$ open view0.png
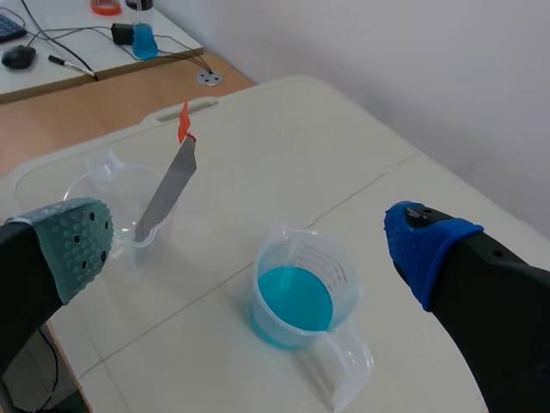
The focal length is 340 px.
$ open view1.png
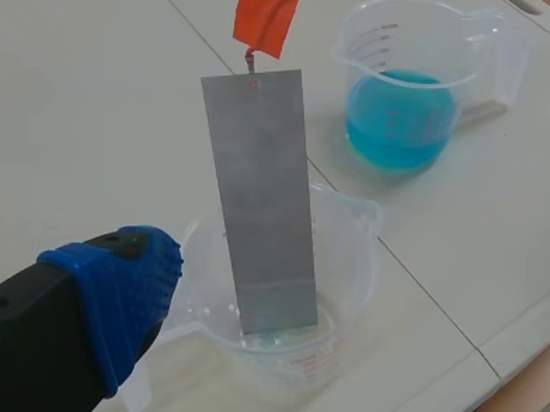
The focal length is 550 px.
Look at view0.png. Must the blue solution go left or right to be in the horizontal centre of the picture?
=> right
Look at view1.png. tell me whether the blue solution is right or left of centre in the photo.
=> right
